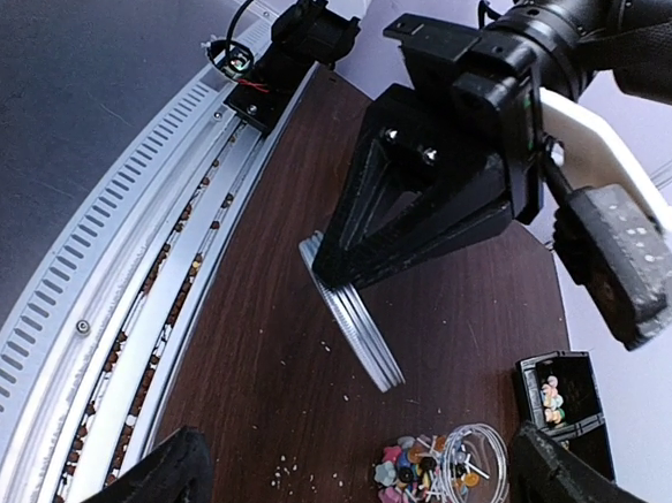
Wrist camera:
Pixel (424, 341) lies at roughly 451 millimetres from the camera.
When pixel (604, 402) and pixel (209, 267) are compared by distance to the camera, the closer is pixel (209, 267).
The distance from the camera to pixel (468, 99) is 116 millimetres.
